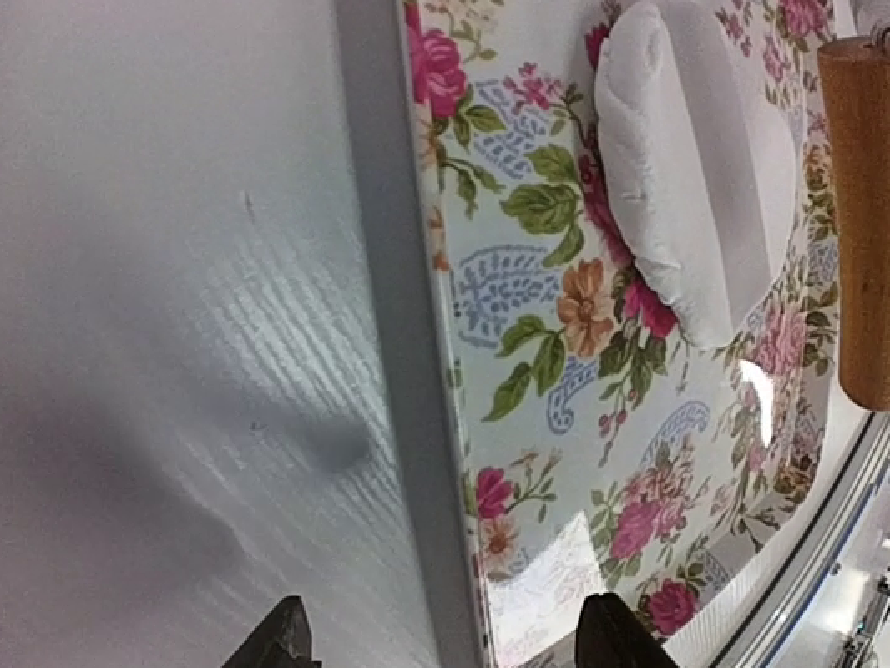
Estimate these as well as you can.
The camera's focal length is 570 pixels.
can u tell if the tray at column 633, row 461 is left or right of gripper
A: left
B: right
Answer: B: right
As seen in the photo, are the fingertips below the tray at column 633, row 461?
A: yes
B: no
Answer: A: yes
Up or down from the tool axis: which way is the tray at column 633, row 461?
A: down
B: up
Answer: A: down
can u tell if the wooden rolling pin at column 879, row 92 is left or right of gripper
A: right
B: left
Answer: A: right
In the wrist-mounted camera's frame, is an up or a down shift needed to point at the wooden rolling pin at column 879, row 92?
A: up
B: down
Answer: A: up
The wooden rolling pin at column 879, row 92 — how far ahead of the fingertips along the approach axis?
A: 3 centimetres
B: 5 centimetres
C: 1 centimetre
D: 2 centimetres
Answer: B: 5 centimetres
